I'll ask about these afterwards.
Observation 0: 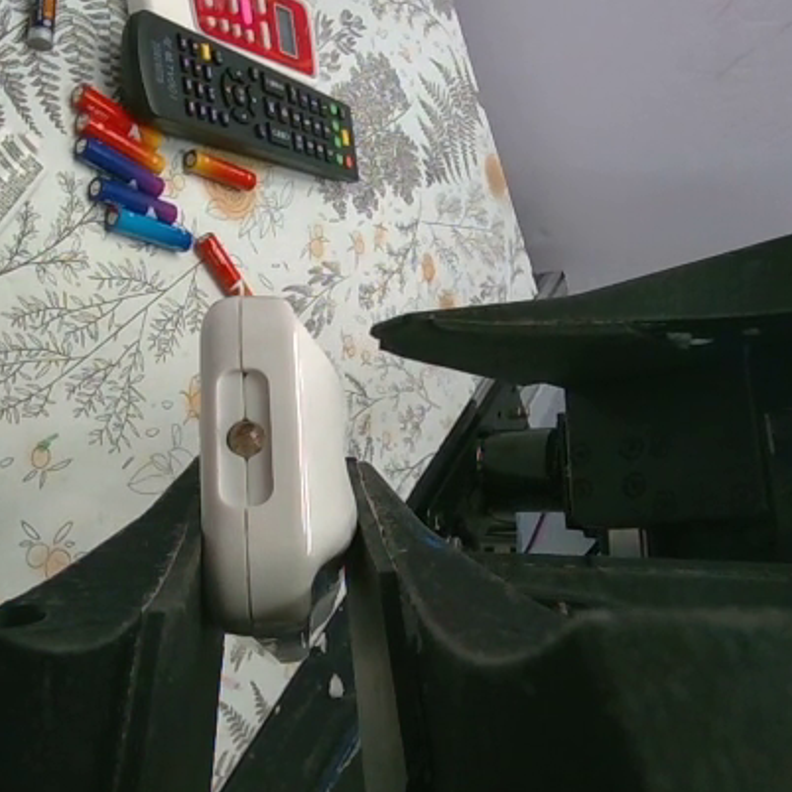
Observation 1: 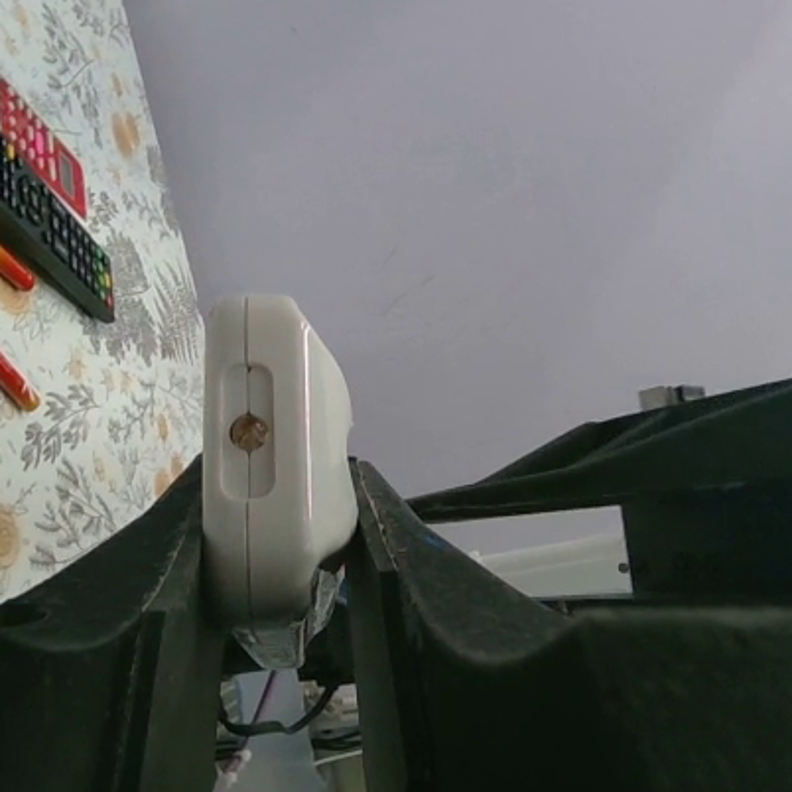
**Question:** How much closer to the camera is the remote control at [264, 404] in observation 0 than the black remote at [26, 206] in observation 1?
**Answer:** 29.0 cm

